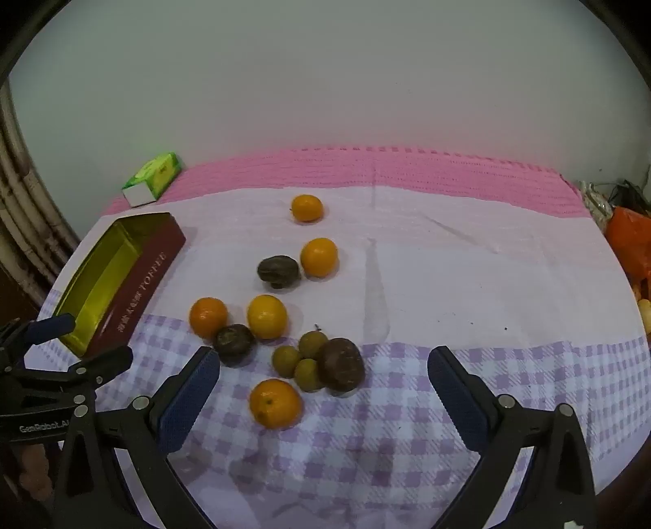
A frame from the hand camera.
Point (335,215) sits 32 centimeters from the camera.
Point (483,357) sits 18 centimeters from the camera.
Point (455,107) sits 34 centimeters from the camera.
Point (184,275) sits 29 centimeters from the camera.
Point (306,395) sits 19 centimeters from the camera.
Point (334,412) sits 18 centimeters from the camera.
The picture puts point (436,98) at a depth of 34 centimeters.
